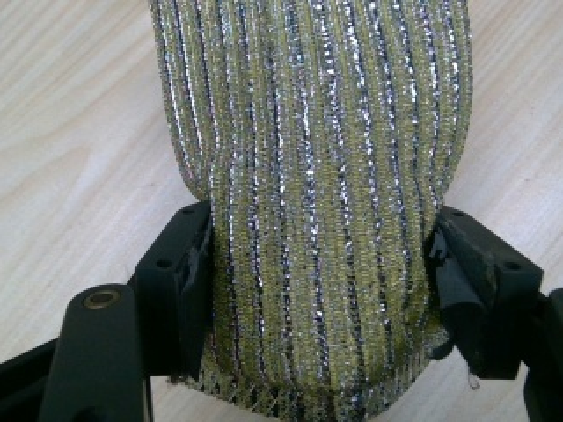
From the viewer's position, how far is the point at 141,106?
15.8 centimetres

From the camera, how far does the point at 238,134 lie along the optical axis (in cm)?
8.9

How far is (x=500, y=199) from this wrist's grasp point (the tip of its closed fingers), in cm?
7.8

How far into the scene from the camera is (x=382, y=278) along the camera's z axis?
8.3cm

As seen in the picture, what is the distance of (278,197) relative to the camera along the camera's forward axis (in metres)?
0.085

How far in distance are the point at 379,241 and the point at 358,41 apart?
44 millimetres

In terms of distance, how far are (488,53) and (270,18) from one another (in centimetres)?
10.9

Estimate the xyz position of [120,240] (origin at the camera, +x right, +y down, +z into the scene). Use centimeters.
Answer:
(-6.3, 1.1, 15.1)

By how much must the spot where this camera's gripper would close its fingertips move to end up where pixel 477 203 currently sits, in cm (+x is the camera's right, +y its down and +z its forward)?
(6.3, -1.1, 2.9)

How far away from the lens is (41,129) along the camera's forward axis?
6.33 inches

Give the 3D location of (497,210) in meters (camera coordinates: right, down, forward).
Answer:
(0.081, 0.000, 0.141)

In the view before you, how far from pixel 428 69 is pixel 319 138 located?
0.096 feet

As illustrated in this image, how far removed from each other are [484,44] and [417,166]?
0.099 meters

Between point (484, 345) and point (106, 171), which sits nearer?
point (484, 345)

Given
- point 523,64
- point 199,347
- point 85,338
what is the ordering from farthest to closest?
point 523,64 → point 199,347 → point 85,338

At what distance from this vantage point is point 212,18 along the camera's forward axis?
0.088 metres

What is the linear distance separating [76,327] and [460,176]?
0.135m

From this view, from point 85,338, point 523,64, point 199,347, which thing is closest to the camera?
point 85,338

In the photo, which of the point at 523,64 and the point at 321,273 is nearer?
the point at 321,273

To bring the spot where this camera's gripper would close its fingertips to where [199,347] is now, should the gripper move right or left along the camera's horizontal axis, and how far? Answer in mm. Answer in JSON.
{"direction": "left", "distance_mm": 28}

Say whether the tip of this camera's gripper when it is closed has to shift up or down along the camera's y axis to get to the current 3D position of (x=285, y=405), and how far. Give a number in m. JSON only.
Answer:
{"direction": "down", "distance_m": 0.035}

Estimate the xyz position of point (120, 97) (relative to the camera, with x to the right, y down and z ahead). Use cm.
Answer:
(-6.7, -4.7, 16.0)

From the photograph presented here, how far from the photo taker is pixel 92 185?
0.509 ft

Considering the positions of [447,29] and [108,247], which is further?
[108,247]

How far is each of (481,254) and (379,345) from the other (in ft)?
0.092

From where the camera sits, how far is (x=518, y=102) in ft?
0.477

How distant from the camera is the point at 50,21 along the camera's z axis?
169 millimetres
